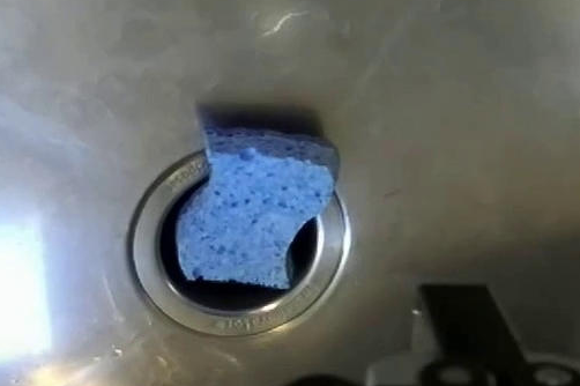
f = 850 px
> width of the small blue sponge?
In reality, the small blue sponge is 67 mm wide.
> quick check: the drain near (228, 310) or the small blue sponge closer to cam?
Depth-wise, of the drain near (228, 310) and the small blue sponge, the nearer is the small blue sponge.
